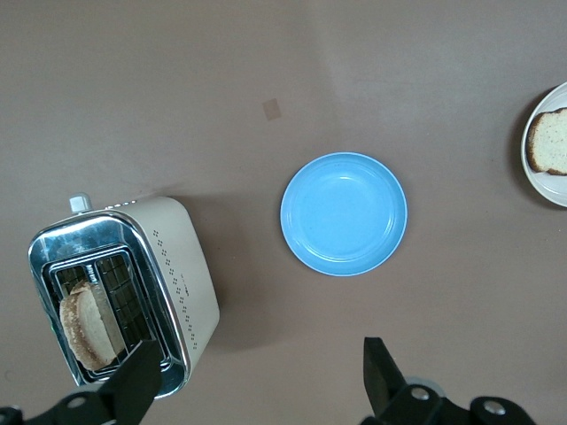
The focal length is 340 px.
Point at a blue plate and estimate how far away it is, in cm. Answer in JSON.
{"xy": [344, 212], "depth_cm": 55.9}
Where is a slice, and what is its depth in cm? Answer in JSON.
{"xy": [551, 142], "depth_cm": 52.1}
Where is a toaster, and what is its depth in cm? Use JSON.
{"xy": [182, 266], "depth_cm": 47.8}
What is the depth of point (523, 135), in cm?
52.1
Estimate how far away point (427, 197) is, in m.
0.557
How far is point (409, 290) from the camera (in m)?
0.583
